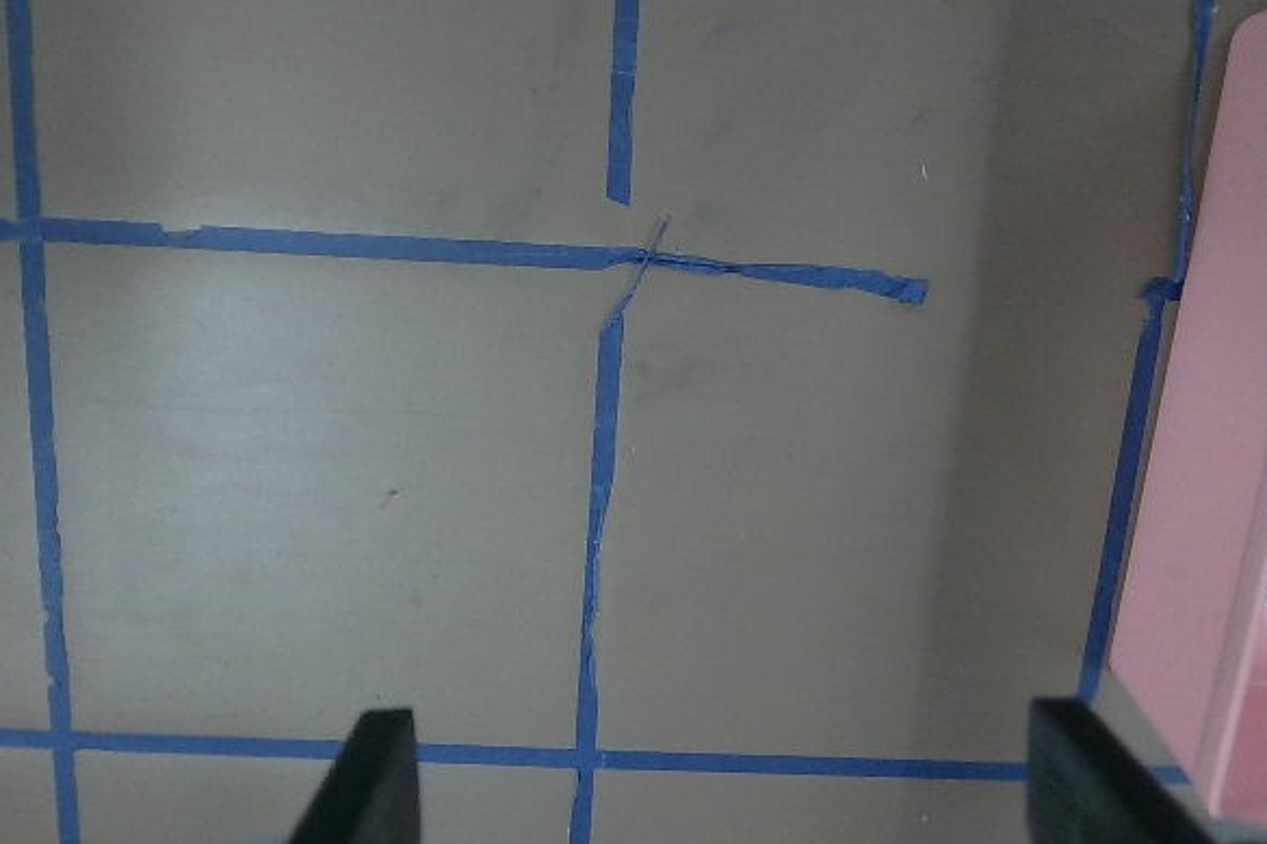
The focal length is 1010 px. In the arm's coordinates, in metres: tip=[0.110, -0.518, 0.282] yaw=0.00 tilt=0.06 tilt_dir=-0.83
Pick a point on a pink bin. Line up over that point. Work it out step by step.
Pink bin: pixel (1222, 643)
Spot straight below the gripper: (647, 402)
Offset right in the picture ≈ 0.212 m
Offset up in the picture ≈ -0.083 m
Picture right, in the arm's axes = (cos(yaw), sin(yaw)) = (cos(0.00), sin(0.00)) = (1.000, 0.000)
Picture up, in the arm's axes = (-sin(yaw), cos(yaw)) = (0.000, 1.000)
Move = offset right × picture right + offset up × picture up = 0.212 × (1.000, 0.000) + (-0.083) × (0.000, 1.000) = (0.212, -0.083) m
Target = tip + move = (0.110, -0.518) + (0.212, -0.083) = (0.322, -0.601) m
Distance to move = √(0.212² + (-0.083)²) = 0.228 m
Already lined up (within 0.02 m)? 0.228 ≥ 0.02, so no
